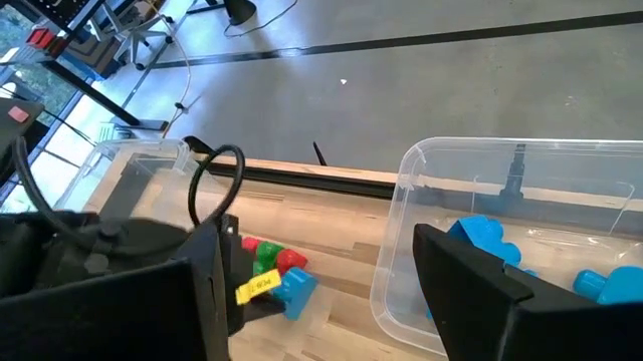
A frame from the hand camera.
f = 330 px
between point x=153, y=125 and point x=576, y=337 which is further from camera
Tell me briefly.
That would be point x=153, y=125.

Depth reading at point x=438, y=104? No need to be exact. Tell me briefly.
About 1.6 m.

How far from point x=576, y=337 is point x=438, y=104? No need to be exact. Tell me briefly.
Straight line: 1.6 m.

closest to cam between point x=10, y=31 and point x=534, y=252? Tell me briefly.
Point x=534, y=252 is in front.

depth of point x=216, y=72 relative to point x=556, y=64, how much more
No need to be exact. Tell me briefly.
That's about 1.1 m.

